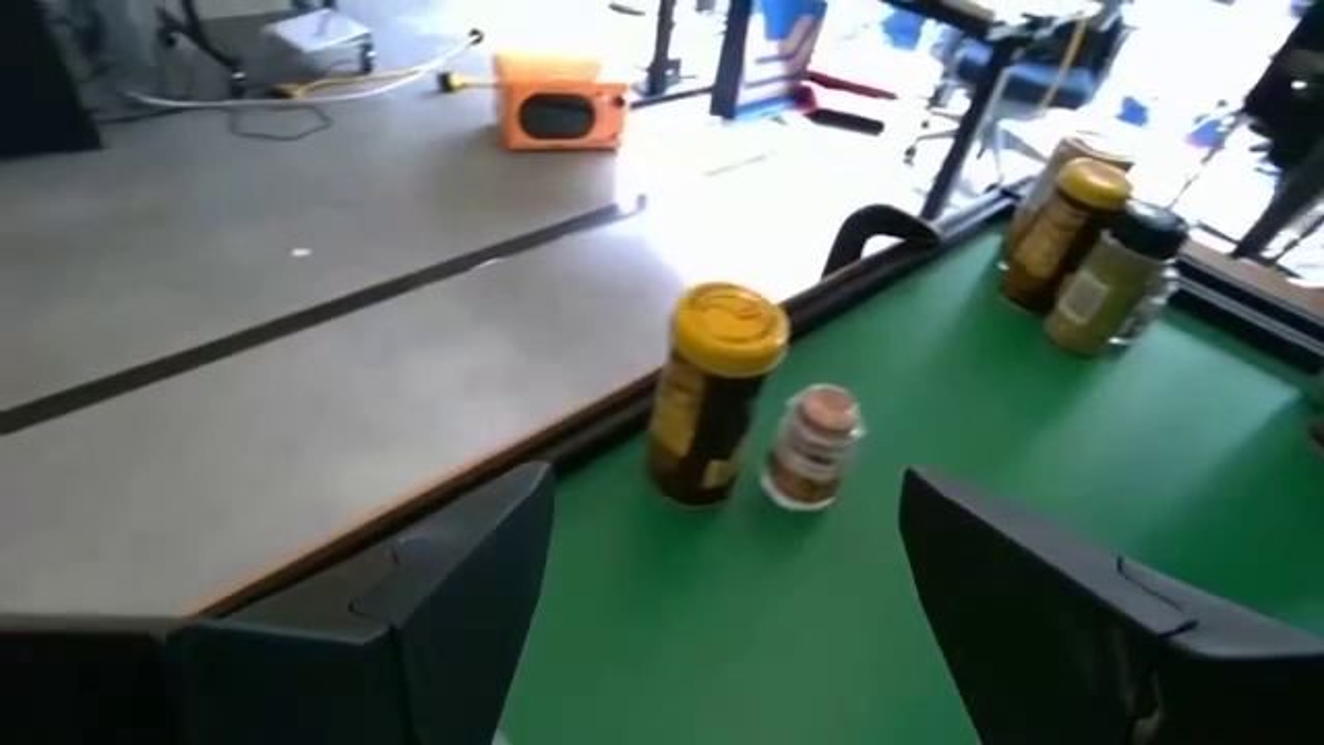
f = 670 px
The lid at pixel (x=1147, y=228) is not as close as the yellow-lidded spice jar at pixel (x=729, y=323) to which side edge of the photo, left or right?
Left
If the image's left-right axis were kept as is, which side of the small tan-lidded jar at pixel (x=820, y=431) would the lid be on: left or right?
Right
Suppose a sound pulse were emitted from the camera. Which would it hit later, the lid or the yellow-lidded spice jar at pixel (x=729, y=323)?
The lid
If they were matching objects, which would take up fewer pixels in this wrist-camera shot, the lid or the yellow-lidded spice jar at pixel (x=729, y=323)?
The lid
